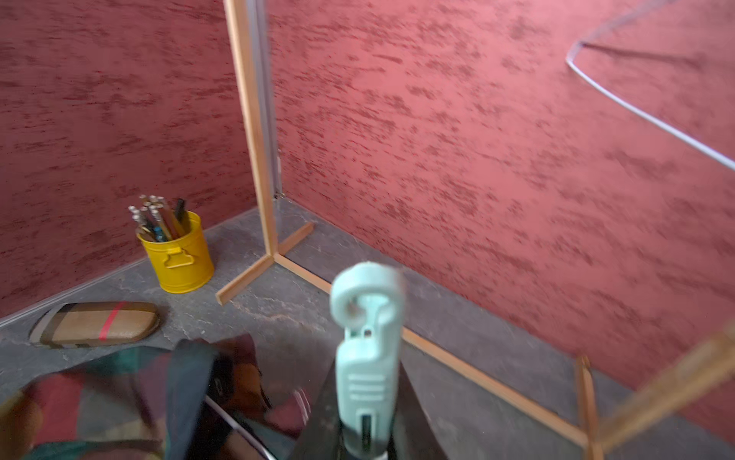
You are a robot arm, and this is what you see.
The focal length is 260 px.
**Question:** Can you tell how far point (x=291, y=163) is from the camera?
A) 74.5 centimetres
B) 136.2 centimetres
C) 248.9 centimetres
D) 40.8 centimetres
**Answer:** A

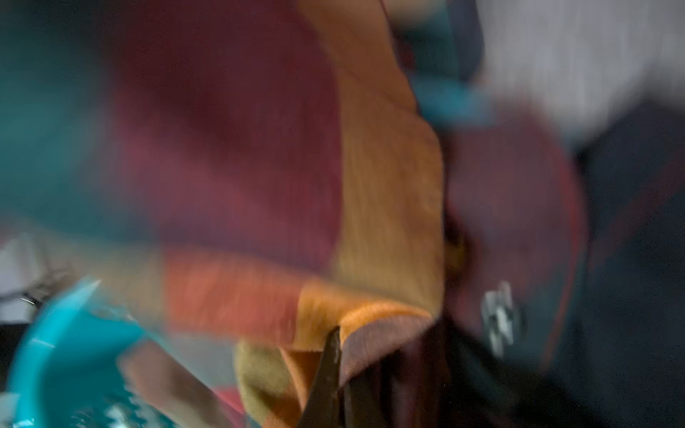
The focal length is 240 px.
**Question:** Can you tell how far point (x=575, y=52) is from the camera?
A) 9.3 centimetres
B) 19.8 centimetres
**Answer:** B

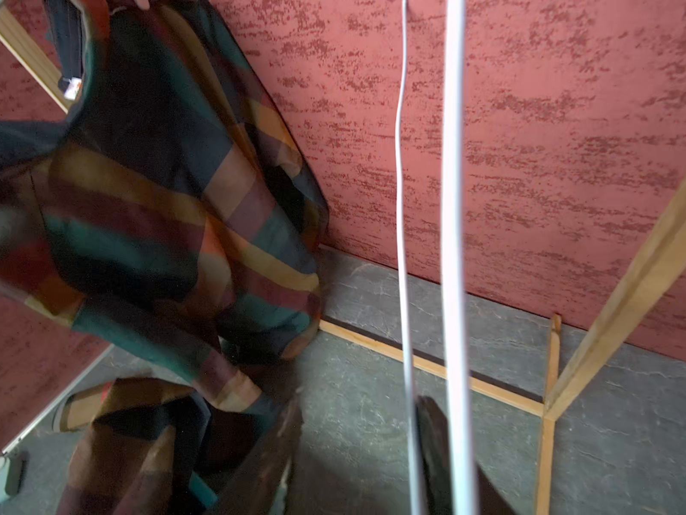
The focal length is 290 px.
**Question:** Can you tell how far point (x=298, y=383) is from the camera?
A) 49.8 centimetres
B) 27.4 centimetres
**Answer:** A

